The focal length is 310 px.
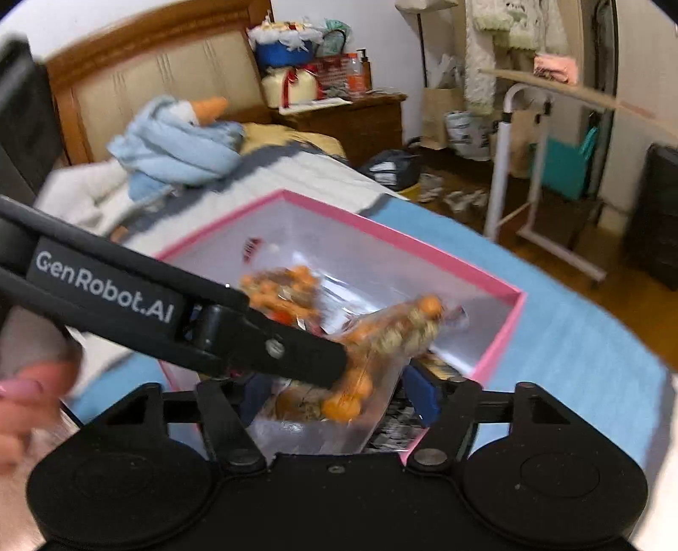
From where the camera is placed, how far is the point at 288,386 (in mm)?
146

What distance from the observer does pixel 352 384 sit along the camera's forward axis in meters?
0.140

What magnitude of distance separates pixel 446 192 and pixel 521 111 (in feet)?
1.736

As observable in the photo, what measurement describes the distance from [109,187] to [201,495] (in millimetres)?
898

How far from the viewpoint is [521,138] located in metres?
1.055

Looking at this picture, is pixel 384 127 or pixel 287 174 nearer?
pixel 287 174

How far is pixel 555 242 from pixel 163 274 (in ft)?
4.258

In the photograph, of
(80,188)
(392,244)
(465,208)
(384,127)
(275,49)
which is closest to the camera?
(392,244)

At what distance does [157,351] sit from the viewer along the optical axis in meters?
0.073

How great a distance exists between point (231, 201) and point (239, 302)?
58.6cm

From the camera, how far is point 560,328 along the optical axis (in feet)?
0.925

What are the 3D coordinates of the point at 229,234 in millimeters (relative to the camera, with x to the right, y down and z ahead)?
(-121, -46, 335)

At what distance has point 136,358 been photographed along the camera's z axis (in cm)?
32.7

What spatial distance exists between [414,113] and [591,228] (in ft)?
3.538

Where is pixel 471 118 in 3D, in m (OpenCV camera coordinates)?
(0.600, -0.721, 1.227)

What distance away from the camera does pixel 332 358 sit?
0.424 ft

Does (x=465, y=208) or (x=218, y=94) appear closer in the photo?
(x=218, y=94)

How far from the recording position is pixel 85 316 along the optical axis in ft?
0.210

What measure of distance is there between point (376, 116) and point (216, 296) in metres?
1.110

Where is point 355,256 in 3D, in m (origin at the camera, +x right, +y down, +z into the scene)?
(0.017, -0.019, 0.319)

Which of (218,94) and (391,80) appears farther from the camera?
(391,80)

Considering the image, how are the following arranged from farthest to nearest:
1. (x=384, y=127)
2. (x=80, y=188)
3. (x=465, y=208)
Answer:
(x=465, y=208) → (x=384, y=127) → (x=80, y=188)

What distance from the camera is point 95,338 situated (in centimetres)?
36.3
